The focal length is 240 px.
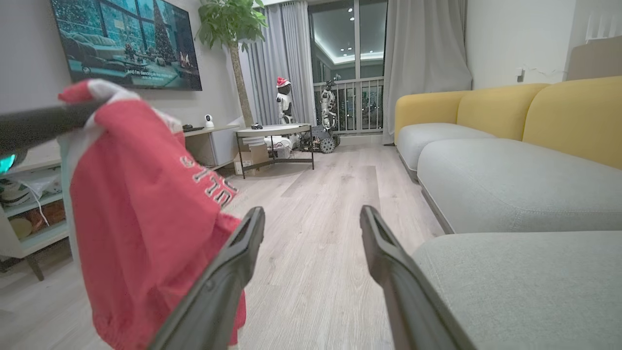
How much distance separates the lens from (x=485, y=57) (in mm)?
2542

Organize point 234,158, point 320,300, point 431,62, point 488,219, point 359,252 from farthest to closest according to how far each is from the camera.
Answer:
point 431,62 → point 234,158 → point 359,252 → point 320,300 → point 488,219

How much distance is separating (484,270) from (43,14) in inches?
91.44

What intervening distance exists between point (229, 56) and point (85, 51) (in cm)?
171.5

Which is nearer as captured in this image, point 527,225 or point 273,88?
point 527,225

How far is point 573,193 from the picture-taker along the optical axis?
0.64m

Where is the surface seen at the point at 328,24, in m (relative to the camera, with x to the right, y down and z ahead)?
(0.279, -2.299, 3.661)

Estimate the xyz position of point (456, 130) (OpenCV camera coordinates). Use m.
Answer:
(1.166, -0.362, 1.928)

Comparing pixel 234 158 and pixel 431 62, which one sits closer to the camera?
pixel 234 158

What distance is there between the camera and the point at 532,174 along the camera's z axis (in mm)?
791

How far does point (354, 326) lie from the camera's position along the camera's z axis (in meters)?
0.71

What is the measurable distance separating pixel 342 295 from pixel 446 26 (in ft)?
11.55

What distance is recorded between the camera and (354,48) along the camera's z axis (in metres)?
3.64

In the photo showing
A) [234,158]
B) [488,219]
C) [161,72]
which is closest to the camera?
[488,219]

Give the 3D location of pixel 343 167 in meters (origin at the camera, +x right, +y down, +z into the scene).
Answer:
(0.332, -0.072, 2.445)

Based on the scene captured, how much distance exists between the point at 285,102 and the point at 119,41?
6.604 feet

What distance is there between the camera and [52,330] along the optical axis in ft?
2.54

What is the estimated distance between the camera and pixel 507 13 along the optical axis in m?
2.11

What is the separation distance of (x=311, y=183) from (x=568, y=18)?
2.04 m

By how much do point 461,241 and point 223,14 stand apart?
2.98 m

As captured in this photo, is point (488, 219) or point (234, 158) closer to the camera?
point (488, 219)

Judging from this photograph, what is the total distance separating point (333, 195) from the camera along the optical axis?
1757mm

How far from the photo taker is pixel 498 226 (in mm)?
654
